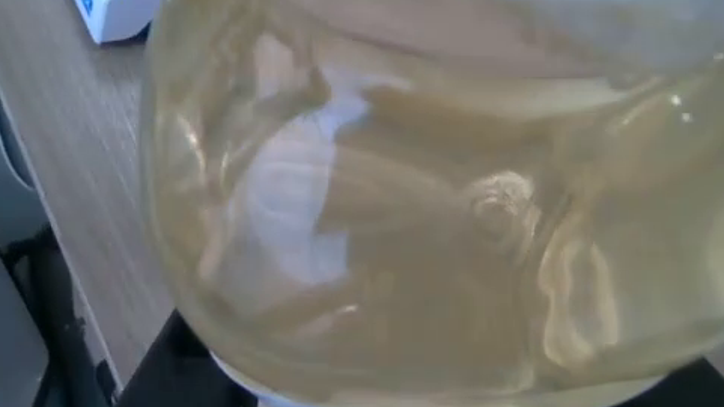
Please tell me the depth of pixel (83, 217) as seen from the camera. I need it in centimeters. 31.4 cm
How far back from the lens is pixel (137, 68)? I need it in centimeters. 36.8 cm
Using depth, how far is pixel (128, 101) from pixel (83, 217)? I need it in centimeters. 9.4 cm
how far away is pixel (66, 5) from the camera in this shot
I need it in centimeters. 36.1 cm
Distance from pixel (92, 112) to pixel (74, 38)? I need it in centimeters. 6.0 cm
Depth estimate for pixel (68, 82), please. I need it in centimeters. 34.2 cm
